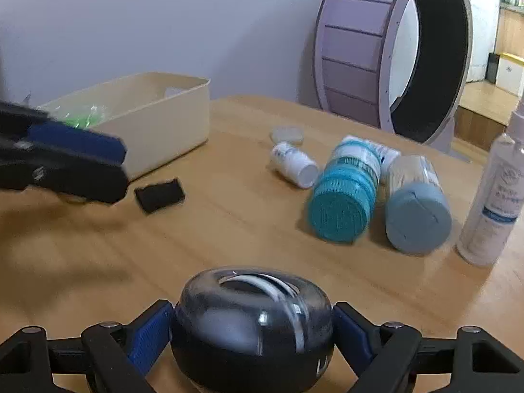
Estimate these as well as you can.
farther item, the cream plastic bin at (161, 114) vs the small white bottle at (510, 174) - the cream plastic bin
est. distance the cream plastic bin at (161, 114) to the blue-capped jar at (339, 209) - 18.9 cm
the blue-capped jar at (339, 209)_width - 4.4 cm
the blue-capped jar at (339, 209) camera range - 24.1 cm
